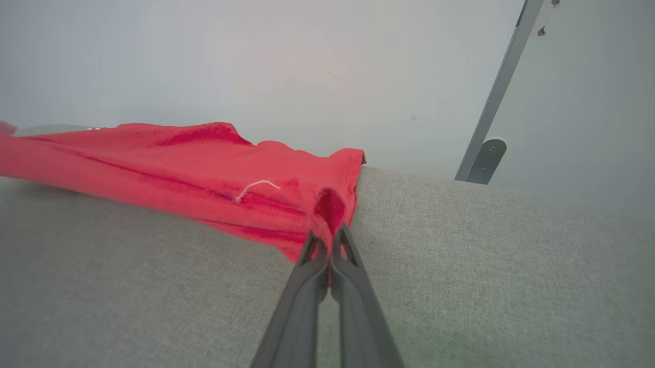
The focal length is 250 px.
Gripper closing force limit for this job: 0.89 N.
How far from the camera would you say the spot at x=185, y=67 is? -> Roughly 20.0 in
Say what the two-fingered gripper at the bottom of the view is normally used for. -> Grasping and holding objects.
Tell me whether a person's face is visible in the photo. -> No, no face is visible.
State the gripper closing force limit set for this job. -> The gripper closing force limit is 0.89 N.
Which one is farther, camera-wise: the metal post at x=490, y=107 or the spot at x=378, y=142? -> The spot at x=378, y=142
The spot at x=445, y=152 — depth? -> Roughly 18.3 in
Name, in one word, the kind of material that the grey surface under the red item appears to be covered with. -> Fabric
